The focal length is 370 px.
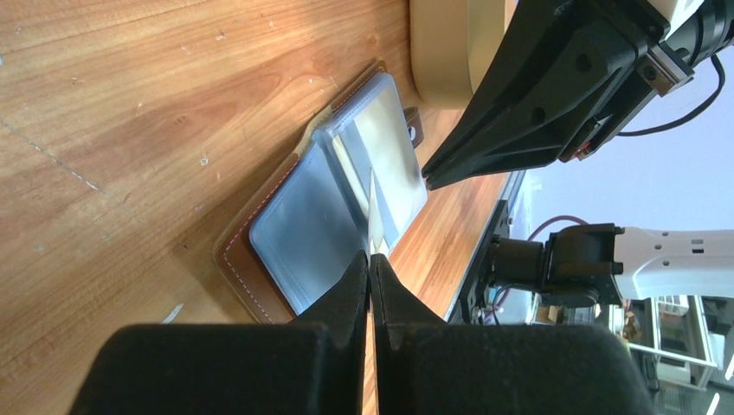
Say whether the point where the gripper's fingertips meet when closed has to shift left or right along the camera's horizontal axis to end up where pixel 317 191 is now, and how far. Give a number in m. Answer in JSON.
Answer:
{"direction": "left", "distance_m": 0.025}

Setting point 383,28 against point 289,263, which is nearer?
point 289,263

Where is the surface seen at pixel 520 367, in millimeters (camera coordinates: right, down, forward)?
(12, 13, 32)

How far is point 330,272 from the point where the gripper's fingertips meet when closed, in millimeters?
36

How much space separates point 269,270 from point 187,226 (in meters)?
0.033

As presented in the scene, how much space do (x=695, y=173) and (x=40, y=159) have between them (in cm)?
78.6

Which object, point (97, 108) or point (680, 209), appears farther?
point (680, 209)

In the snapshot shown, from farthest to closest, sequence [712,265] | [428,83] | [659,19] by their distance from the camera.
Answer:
1. [712,265]
2. [428,83]
3. [659,19]

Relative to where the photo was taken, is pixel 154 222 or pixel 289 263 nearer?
pixel 154 222

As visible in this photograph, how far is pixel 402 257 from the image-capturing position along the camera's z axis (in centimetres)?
27.7

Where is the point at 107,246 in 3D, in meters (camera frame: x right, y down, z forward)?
(-0.078, 0.010, 0.108)

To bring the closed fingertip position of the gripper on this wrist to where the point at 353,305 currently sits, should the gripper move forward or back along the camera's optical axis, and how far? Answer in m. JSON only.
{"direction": "back", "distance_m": 0.059}

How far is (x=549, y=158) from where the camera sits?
0.224 meters

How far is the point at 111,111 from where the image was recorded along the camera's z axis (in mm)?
106

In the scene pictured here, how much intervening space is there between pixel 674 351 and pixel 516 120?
439.6cm

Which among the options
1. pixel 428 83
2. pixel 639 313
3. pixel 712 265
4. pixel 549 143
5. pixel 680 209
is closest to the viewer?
pixel 549 143

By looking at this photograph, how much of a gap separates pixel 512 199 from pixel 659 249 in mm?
259

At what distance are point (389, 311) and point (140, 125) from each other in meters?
0.093

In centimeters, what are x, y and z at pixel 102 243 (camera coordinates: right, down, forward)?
(-7.8, 0.9, 10.7)

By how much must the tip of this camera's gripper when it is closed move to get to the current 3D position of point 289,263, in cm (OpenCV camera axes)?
(-3.3, 0.2, 0.1)

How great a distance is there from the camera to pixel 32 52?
0.090 meters

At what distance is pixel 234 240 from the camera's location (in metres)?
0.128

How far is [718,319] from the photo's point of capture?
3.438 meters

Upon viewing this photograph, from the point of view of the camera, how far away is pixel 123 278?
0.112 meters

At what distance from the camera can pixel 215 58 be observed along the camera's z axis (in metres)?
0.132

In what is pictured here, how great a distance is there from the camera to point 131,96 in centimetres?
11.0

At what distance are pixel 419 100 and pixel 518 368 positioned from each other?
10.42 inches
